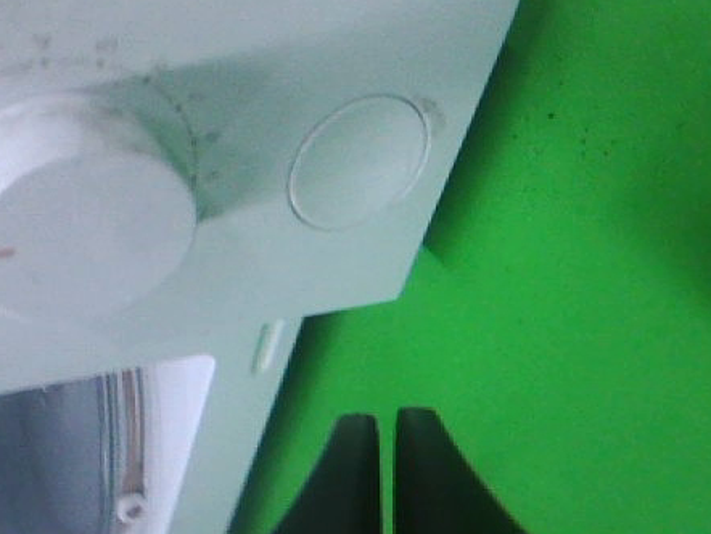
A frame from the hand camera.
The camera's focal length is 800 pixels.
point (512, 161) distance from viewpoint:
19.5 cm
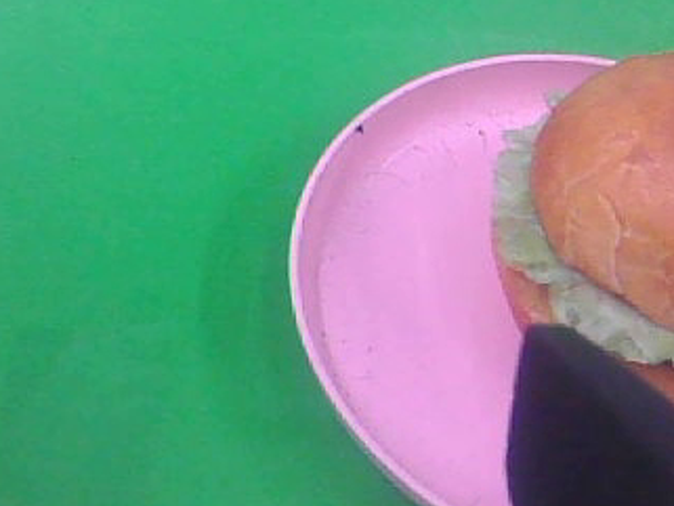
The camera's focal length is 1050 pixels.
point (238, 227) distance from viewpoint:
42.1 cm
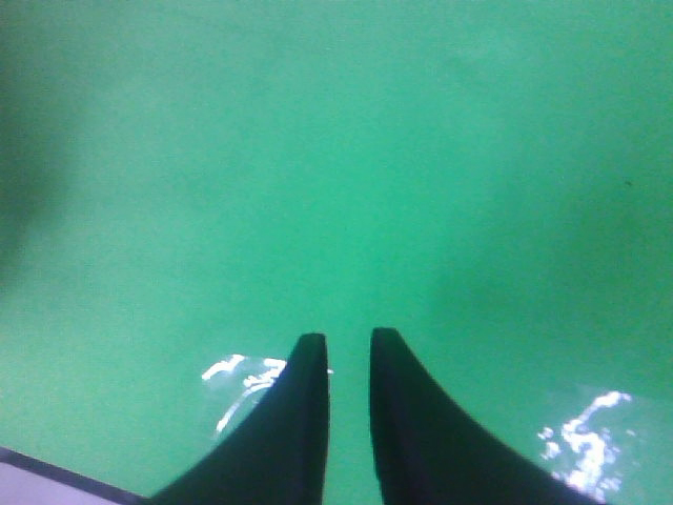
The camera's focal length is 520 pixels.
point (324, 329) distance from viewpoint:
22.2 cm
